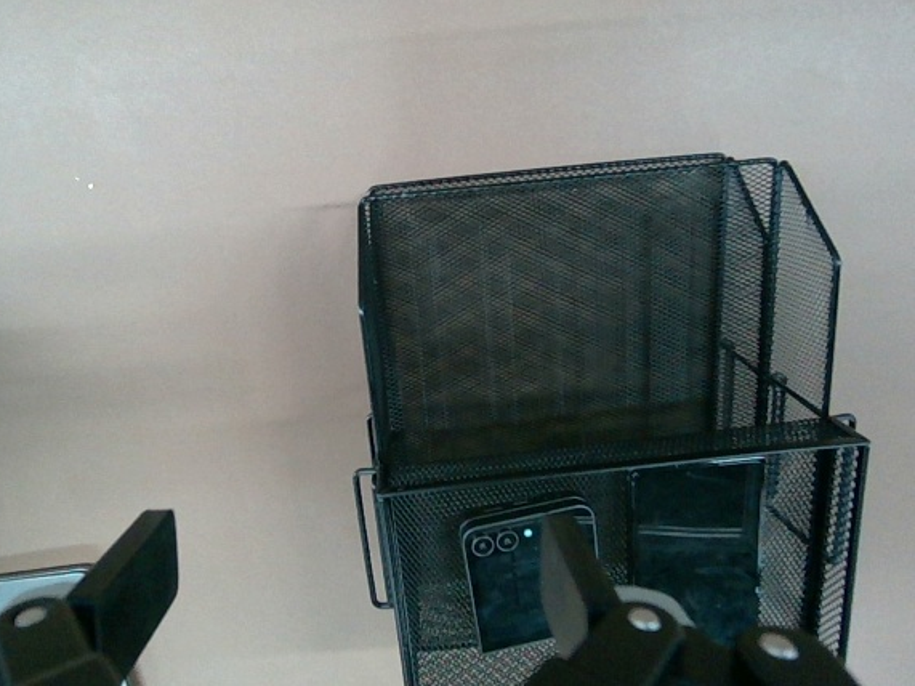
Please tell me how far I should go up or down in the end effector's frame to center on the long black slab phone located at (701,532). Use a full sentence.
The TCP, moving up or down in the end effector's frame to center on the long black slab phone located at (701,532), needs to go 3.3 in down.
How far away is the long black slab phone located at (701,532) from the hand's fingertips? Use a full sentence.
The long black slab phone located at (701,532) is located 9.8 in from the end effector's fingertips.
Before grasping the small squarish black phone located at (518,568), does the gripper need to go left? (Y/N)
N
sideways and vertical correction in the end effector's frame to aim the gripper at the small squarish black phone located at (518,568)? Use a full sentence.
The alignment correction needed for the small squarish black phone located at (518,568) in gripper coordinates is 2.9 in to the right and 4.0 in down.
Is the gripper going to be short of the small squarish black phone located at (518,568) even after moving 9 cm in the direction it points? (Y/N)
Y
